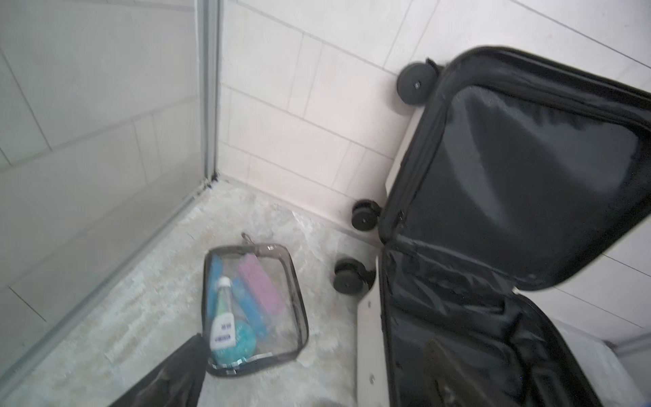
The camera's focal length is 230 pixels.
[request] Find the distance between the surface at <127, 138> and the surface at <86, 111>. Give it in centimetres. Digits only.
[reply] 6.2
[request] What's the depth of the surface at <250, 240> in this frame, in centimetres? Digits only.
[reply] 46.8
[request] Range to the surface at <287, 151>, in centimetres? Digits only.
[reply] 53.6
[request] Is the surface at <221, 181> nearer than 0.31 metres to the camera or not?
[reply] no
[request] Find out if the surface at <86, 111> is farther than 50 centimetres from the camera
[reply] no
